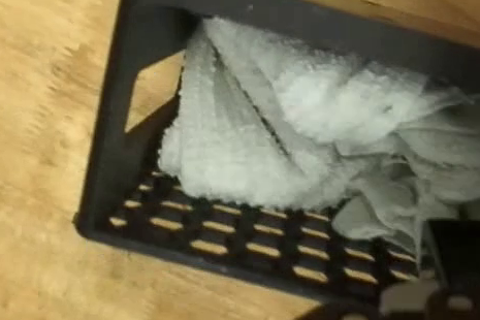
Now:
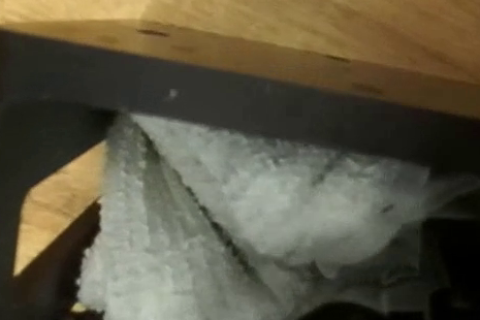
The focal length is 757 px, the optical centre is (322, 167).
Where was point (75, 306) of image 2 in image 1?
[154, 171]
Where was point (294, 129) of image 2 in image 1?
[330, 42]
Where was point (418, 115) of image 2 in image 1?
[415, 38]
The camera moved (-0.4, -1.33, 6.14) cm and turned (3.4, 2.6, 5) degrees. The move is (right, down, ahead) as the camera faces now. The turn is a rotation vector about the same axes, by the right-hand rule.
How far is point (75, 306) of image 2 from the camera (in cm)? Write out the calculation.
In image 1: (154, 171)
Lens distortion: small
Corrected for the turn = (154, 171) rotated by (-3.4, -2.6, -5) degrees = (120, 233)
Shift in y = 233 − 306 = -73 px
Pixels from centre = 233 − 167 = 66 px
Depth = (focal length × move down − pixels from centre × move ahead) ÷ shift = (757 × (-1.33) − 66 × 6.14) ÷ (-73) = (-1006.81 − 405.24) ÷ (-73) = -1412.05 ÷ (-73) = 19.3 cm
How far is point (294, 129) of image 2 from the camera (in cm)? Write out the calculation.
In image 1: (330, 42)
Lens distortion: small
Corrected for the turn = (330, 42) rotated by (-3.4, -2.6, -5) degrees = (287, 89)
Shift in y = 89 − 129 = -40 px
Pixels from centre = 89 − 167 = -78 px
Depth = (focal length × move down − pixels from centre × move ahead) ÷ shift = (757 × (-1.33) − (-78) × 6.14) ÷ (-40) = (-1006.81 − (-478.92)) ÷ (-40) = -527.89 ÷ (-40) = 13.2 cm
